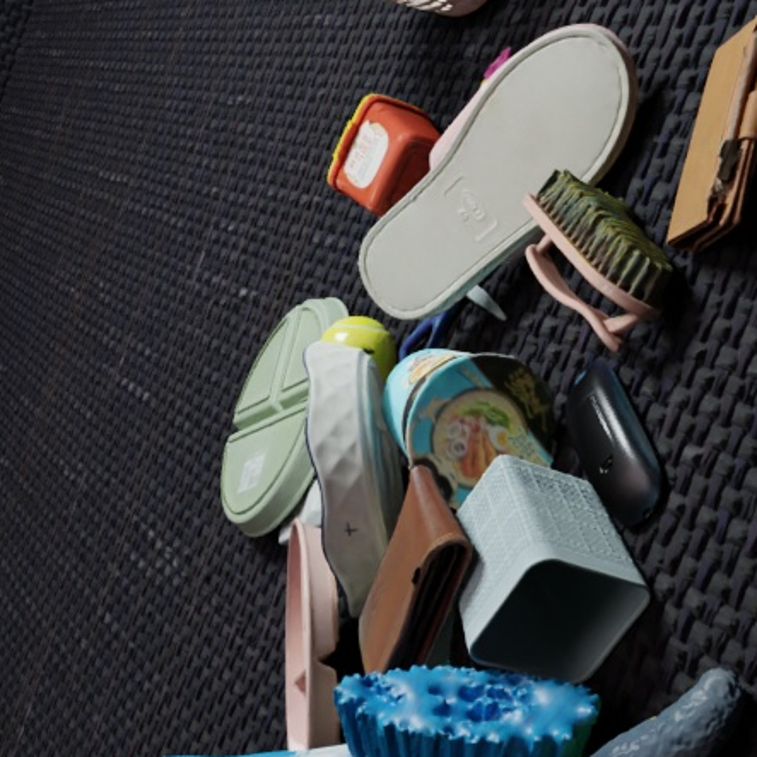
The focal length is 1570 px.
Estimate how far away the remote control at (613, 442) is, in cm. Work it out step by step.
Opposite edges: (574, 379), (648, 523)
Physical size across the view ≈ 10.4 cm
Size in pixels = √((648 - 574)² + (523 - 379)²) = 162 px
Distance from the camera = focal length · physical size / size in pixels = 1570 · 10.4 / 162 = 100.8 cm
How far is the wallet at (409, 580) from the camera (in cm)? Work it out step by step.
Opposite edges: (433, 469), (364, 672)
Physical size across the view ≈ 13.7 cm
Size in pixels = √((433 - 364)² + (672 - 469)²) = 214 px
Distance from the camera = focal length · physical size / size in pixels = 1570 · 13.7 / 214 = 100.5 cm
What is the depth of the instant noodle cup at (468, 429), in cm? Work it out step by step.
Opposite edges: (387, 421), (553, 421)
Physical size across the view ≈ 11.7 cm
Size in pixels = 553 - 387 = 166 px
Distance from the camera = focal length · physical size / size in pixels = 1570 · 11.7 / 166 = 110.7 cm
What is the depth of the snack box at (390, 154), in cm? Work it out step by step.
Opposite edges: (413, 105), (355, 203)
Physical size across the view ≈ 9.6 cm
Size in pixels = √((413 - 355)² + (203 - 105)²) = 114 px
Distance from the camera = focal length · physical size / size in pixels = 1570 · 9.6 / 114 = 132.2 cm
